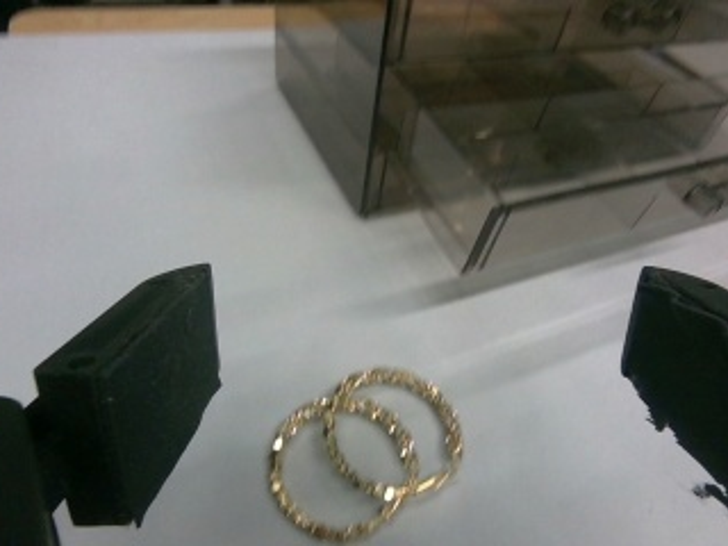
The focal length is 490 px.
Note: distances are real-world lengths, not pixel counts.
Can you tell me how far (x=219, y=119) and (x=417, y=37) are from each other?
0.450ft

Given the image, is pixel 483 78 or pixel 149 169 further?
pixel 149 169

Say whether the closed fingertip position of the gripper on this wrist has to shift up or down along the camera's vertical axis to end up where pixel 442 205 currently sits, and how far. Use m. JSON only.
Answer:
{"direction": "up", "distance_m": 0.030}

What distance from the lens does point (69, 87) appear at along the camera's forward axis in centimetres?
27.3

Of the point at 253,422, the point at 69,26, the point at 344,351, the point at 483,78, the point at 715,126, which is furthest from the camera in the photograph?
the point at 69,26

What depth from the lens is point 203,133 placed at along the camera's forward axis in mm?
258

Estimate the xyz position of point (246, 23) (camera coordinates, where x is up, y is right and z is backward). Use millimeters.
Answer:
(194, -91, -383)

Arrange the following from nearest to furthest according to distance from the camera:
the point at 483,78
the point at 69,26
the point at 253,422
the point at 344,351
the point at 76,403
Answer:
the point at 76,403 → the point at 253,422 → the point at 344,351 → the point at 483,78 → the point at 69,26

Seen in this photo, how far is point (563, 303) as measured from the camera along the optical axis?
202 mm

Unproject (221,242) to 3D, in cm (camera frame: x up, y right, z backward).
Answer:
(1.3, -5.9, -20.6)

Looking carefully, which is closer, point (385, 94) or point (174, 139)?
point (385, 94)

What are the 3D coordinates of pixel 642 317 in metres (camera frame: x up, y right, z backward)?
(-0.008, 0.049, -0.086)

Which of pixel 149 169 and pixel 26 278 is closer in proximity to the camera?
pixel 26 278

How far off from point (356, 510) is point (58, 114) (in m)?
0.244

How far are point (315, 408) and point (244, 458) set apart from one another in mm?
26

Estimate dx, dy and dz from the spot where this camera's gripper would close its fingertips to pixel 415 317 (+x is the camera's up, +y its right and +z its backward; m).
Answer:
(-0.010, 0.007, -0.076)

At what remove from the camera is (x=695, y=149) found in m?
0.292

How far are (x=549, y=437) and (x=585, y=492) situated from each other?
19 millimetres

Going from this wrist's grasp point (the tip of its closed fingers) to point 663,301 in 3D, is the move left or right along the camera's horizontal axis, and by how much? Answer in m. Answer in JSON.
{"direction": "right", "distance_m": 0.037}

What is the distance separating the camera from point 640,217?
185 mm

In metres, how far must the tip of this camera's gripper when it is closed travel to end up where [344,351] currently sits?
0.069

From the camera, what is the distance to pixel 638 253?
23.0 cm

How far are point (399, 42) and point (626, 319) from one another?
0.465 feet

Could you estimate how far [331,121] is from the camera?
23.0 cm

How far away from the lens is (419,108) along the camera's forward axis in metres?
0.174

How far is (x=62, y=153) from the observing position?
0.234 meters
